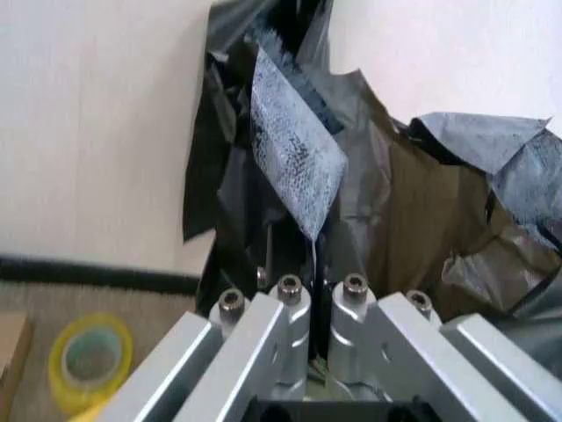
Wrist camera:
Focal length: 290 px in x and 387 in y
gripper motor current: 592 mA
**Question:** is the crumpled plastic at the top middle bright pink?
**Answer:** no, the crumpled plastic there is black.

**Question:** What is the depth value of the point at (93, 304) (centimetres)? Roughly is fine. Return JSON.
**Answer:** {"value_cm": 55}

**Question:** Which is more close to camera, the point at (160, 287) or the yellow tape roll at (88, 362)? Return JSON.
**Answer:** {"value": "yellow tape roll at (88, 362)"}

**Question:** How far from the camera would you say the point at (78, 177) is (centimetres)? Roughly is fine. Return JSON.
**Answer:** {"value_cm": 44}

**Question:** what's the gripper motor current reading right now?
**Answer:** 592 mA

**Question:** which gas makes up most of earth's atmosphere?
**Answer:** nitrogen

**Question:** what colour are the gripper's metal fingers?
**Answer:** silver grey

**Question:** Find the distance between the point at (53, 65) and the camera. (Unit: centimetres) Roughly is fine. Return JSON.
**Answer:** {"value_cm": 36}

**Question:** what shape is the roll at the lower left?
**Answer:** it's round like a ring, with a hole in the middle.

